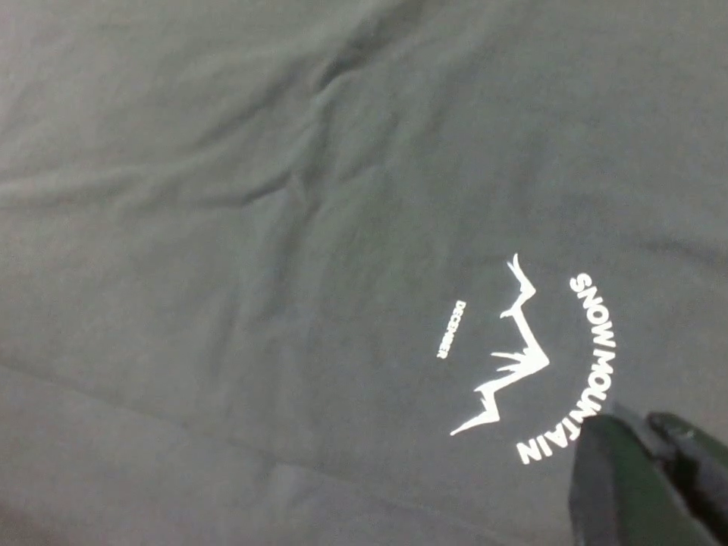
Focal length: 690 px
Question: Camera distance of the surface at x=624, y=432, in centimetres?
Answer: roughly 11.0 centimetres

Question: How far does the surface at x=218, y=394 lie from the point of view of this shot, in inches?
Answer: roughly 12.4 inches

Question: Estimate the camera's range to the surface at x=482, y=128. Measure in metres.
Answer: roughly 0.337 metres

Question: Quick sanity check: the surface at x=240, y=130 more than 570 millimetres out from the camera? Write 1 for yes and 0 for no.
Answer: 0

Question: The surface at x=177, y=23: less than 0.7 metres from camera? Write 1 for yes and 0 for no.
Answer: 1

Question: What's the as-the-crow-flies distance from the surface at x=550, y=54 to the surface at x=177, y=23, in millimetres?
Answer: roughly 197 millimetres

